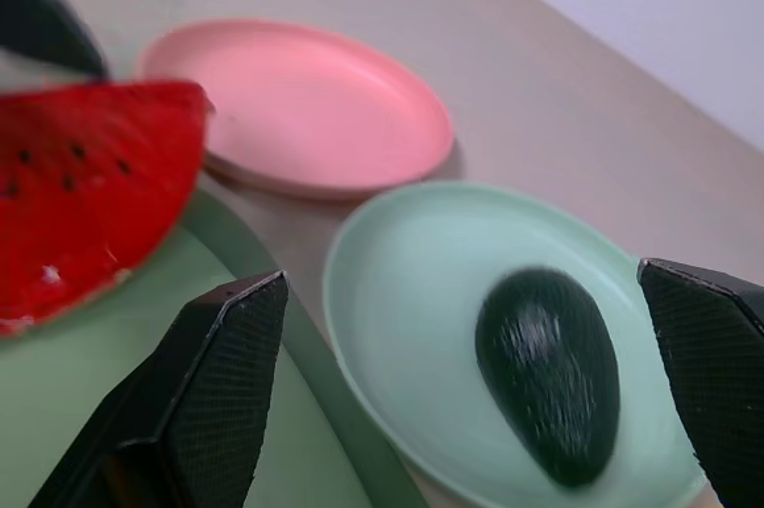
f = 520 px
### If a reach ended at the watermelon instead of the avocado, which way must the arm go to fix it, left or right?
Right

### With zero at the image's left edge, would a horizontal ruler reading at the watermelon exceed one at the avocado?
No

